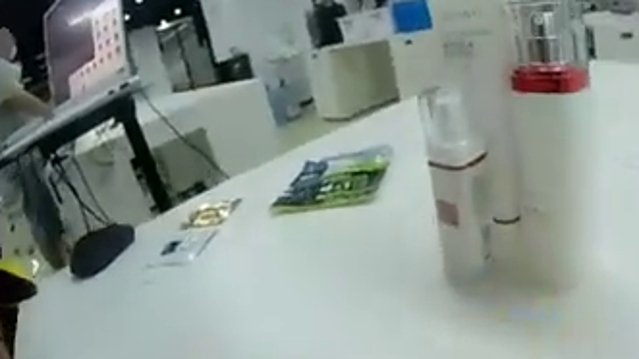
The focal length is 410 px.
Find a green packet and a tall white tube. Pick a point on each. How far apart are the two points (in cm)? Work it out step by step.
Green packet: pixel (334, 178), depth ~ 47.1 cm
Tall white tube: pixel (481, 72), depth ~ 20.9 cm
Difference across the image ~ 9.9 cm
Depth difference = 47.1 - 20.9 = 26.2 cm
Total distance = sqrt(difference across the image**2 + depth difference**2) = sqrt(9.9**2 + 26.2**2) = 28.0 cm
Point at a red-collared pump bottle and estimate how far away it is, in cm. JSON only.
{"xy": [549, 159], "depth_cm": 19.2}
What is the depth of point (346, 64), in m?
3.561
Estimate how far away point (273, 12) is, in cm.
445.7
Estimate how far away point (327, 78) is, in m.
3.588
